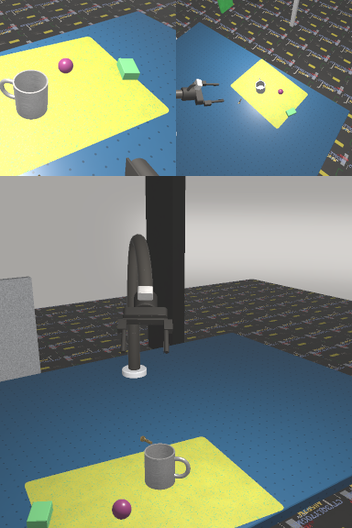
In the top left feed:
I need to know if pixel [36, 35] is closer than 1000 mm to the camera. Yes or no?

No.

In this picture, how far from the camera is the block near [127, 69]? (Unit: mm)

569

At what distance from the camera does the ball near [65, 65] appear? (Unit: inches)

21.0

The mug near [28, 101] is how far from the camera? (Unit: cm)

39.8

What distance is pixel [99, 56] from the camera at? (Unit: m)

0.637

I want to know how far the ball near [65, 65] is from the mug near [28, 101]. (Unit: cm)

16.7

